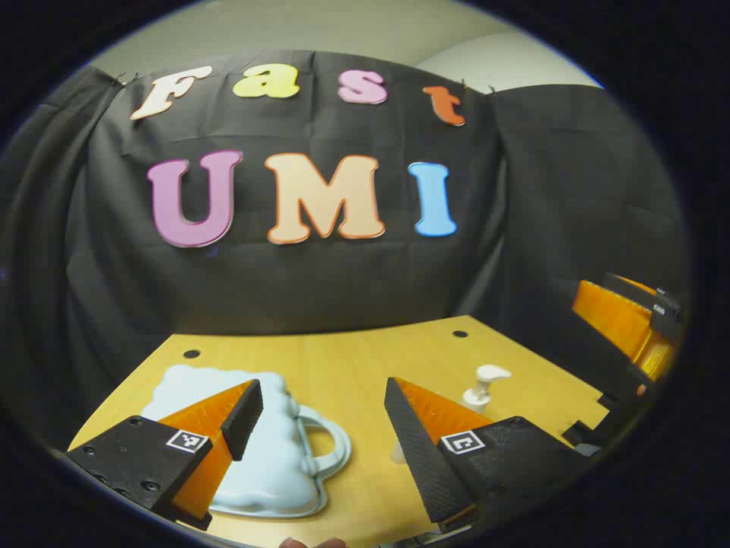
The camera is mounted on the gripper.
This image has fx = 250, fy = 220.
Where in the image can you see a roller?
can't see any roller
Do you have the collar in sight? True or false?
false
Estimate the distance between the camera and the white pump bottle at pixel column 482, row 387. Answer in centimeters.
22.3 cm
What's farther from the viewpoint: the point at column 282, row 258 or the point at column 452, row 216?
the point at column 452, row 216
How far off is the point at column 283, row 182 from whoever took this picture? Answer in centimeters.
53.5 cm
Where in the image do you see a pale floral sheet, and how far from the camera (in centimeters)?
not in view
